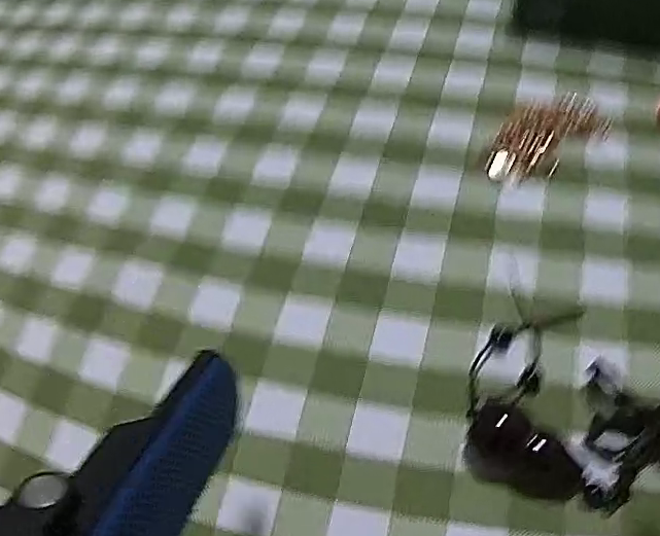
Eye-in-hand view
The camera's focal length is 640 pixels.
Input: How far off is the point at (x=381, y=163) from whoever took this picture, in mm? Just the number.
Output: 217
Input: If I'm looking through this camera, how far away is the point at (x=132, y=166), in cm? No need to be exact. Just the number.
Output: 23
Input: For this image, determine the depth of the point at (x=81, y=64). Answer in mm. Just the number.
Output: 277
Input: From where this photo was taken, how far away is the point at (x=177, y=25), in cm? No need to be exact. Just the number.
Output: 28
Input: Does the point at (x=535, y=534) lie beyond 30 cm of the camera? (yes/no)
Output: no
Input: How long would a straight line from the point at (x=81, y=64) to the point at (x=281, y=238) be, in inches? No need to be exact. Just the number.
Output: 6
